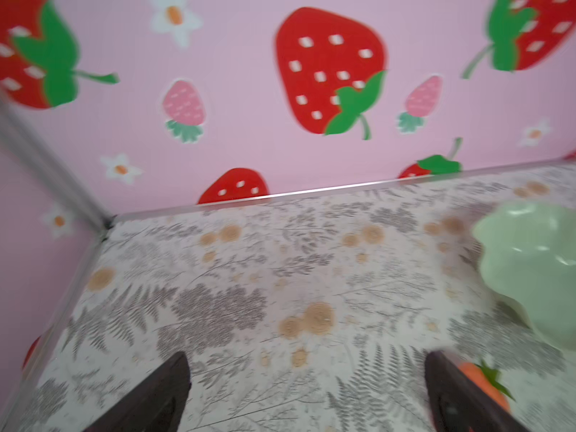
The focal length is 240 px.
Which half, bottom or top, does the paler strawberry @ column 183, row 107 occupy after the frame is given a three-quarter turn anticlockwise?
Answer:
Top
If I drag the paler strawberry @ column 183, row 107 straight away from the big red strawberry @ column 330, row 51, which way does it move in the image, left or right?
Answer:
Left
